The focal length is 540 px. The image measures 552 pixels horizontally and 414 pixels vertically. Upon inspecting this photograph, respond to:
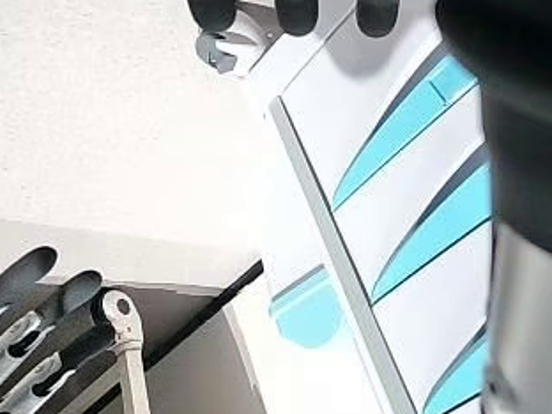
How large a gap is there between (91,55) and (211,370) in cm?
113.4

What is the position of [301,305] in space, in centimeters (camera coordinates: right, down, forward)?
(3.3, 12.4, 70.0)

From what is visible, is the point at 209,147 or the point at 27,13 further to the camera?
the point at 209,147

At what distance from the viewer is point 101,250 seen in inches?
48.30

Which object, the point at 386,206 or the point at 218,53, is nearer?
the point at 386,206

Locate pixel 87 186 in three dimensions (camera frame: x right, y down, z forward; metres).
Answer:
(-0.354, -0.041, 1.071)

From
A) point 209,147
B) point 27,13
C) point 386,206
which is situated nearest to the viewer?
point 386,206

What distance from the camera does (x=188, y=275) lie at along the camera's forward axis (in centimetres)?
141.0

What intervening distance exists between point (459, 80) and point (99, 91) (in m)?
0.619

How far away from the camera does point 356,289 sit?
56.8 centimetres

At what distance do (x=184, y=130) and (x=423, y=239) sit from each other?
0.634m

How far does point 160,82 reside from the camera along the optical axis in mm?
936

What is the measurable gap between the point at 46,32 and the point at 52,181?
0.310 metres

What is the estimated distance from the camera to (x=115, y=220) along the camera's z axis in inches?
46.08

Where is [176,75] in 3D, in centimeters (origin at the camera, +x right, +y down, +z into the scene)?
(-16.8, -22.4, 93.2)

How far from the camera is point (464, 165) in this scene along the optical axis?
484 millimetres

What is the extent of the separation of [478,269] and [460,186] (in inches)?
3.06

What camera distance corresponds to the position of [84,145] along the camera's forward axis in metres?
0.994

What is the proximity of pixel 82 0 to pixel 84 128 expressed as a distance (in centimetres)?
23.8

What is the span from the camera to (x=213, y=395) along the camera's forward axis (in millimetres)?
1686

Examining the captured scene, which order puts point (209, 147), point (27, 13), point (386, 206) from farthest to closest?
point (209, 147)
point (27, 13)
point (386, 206)

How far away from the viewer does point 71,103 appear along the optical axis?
0.919m
